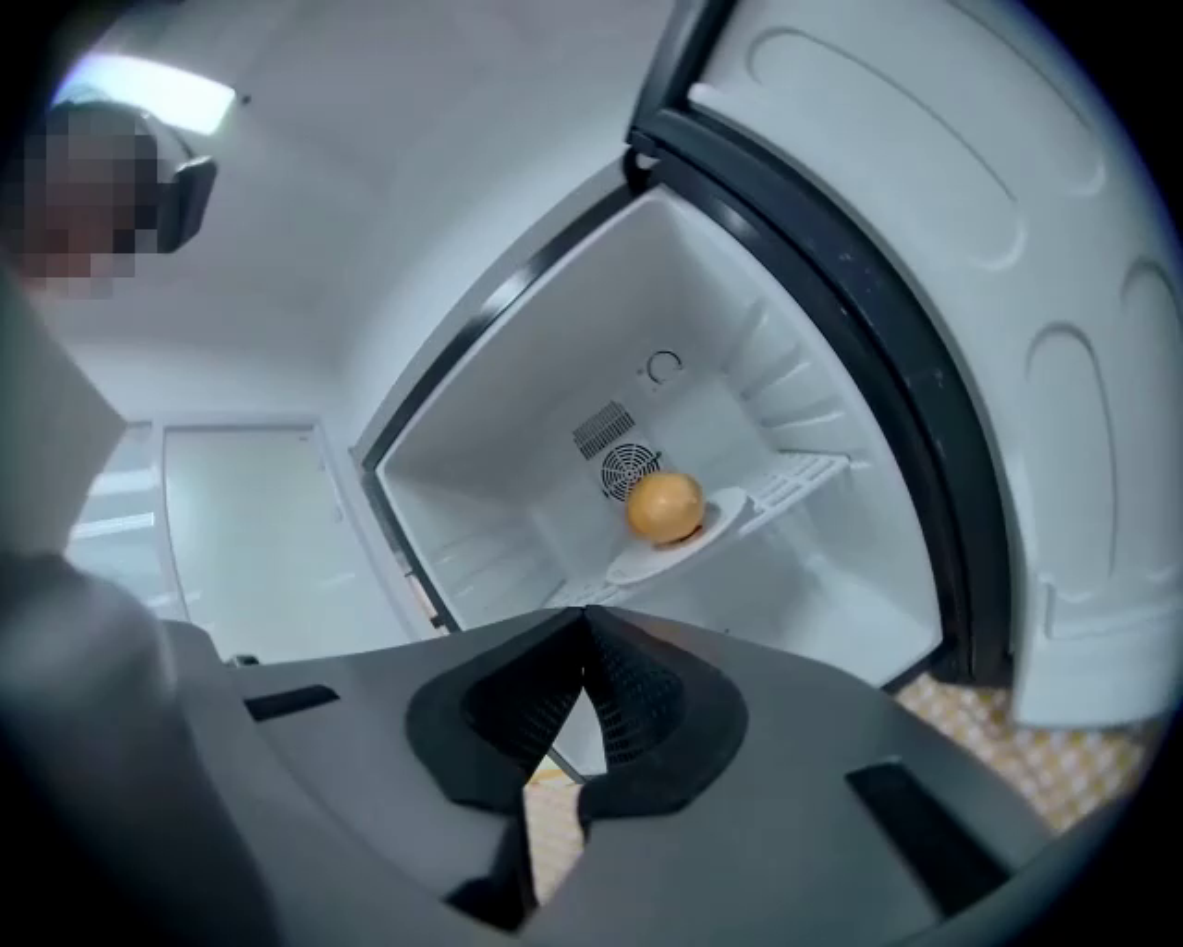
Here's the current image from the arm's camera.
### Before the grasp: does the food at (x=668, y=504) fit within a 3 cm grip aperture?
No

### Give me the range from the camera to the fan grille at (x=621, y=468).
Approximately 39.3 cm

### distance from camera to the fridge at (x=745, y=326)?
Approximately 19.6 cm

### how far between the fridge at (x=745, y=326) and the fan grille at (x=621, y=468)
Approximately 24.3 cm

